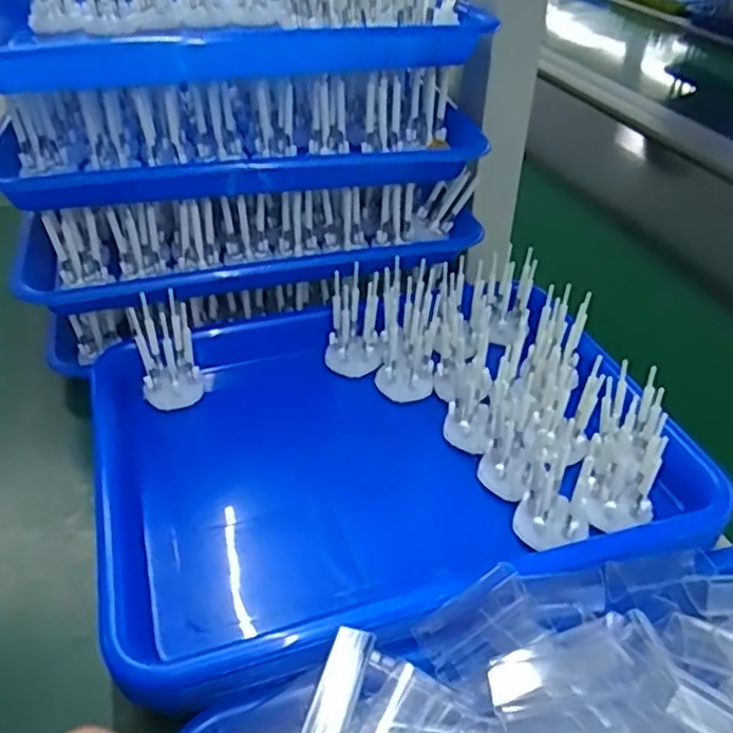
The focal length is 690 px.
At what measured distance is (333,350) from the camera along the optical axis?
1.594 feet

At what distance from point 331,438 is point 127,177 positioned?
0.721 feet

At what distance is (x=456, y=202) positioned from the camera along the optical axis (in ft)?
1.705

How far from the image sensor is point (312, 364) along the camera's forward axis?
0.494m

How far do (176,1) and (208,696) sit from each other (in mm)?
514

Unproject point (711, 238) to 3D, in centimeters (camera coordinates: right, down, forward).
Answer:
(98.7, -36.7, 197.7)

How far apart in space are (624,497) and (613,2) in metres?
1.674

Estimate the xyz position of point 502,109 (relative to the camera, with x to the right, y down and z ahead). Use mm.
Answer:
(101, -192, 515)

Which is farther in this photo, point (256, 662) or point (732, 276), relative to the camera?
point (732, 276)

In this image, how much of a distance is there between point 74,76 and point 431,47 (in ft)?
0.706

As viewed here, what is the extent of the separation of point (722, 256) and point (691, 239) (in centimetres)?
10.0

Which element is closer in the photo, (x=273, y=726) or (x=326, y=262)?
(x=273, y=726)

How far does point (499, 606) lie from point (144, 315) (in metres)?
0.272

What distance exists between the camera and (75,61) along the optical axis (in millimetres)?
381

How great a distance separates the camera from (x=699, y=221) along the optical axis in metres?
1.973

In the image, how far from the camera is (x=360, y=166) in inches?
17.90

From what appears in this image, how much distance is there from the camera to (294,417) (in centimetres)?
49.8

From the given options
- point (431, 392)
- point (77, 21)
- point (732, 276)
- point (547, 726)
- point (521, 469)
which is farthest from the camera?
point (732, 276)

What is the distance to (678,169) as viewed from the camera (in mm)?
1950

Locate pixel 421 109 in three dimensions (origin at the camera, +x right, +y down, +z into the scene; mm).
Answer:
(39, -181, 487)

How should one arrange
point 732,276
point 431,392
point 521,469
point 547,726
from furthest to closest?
point 732,276 > point 431,392 > point 521,469 > point 547,726

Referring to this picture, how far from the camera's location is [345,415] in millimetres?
493

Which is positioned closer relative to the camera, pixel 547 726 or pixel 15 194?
pixel 547 726
